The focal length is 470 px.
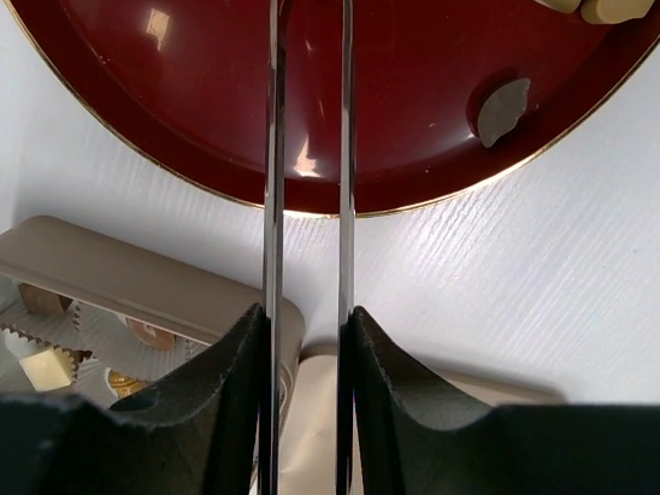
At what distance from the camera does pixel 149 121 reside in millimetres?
233

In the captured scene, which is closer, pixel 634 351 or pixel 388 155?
pixel 388 155

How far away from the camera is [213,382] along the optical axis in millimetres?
85

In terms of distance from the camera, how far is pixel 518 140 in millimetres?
219

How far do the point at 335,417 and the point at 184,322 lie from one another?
0.462 feet

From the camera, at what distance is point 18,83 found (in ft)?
0.776

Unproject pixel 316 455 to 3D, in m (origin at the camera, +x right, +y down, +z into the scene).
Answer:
(-0.010, 0.151, 0.338)

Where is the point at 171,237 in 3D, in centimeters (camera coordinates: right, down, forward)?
(-9.1, -0.6, 26.9)

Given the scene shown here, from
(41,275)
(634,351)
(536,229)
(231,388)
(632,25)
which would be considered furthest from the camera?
(634,351)

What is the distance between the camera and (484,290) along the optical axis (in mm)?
272

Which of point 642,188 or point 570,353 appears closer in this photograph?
point 642,188

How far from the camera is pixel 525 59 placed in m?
0.216

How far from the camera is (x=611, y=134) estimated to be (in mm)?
231

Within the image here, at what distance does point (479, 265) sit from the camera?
0.266 metres

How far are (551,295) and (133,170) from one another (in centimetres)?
24.4

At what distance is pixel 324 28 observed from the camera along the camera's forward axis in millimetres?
215

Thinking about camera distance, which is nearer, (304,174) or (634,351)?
(304,174)

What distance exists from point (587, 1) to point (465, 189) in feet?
0.294

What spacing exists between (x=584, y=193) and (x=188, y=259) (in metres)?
0.219

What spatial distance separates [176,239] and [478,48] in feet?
0.609

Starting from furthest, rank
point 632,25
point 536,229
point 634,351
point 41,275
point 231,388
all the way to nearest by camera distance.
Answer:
point 634,351, point 536,229, point 41,275, point 632,25, point 231,388

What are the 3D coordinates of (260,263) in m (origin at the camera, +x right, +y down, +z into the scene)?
(-0.040, 0.009, 0.273)

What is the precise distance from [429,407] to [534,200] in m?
0.203
